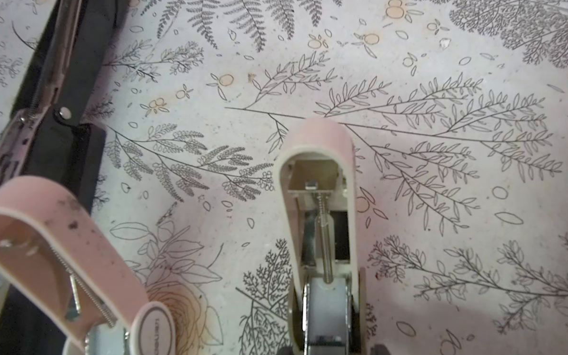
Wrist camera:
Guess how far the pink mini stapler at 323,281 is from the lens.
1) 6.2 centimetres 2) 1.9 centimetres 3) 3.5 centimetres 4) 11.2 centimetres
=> 4) 11.2 centimetres
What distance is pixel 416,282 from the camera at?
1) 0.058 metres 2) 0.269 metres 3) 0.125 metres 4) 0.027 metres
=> 3) 0.125 metres
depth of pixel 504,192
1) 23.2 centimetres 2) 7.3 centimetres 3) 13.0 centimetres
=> 3) 13.0 centimetres
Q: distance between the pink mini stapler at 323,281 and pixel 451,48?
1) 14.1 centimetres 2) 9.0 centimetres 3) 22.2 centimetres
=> 1) 14.1 centimetres
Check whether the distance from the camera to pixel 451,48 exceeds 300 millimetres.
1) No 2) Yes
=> 1) No
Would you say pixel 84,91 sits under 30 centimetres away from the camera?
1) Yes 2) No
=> 1) Yes
